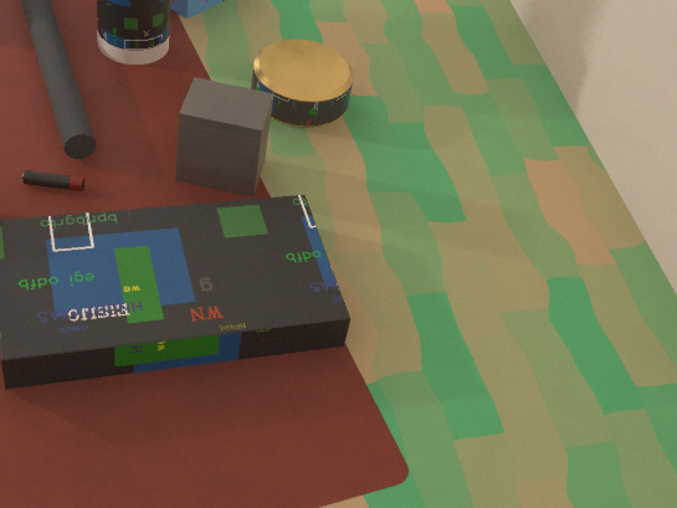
The block at (222,136) is at a depth of 75 centimetres.
As the crow flies, the spot at pixel (218,138) to the spot at pixel (112,235) is 11 centimetres.
In this image, the depth of the battery at (54,180) is roughly 75 centimetres.
The distance from the camera to the hammer at (39,10) comes out to 87 centimetres.
Seen from the camera, the spot at pixel (123,75) lies at a depth of 87 centimetres.
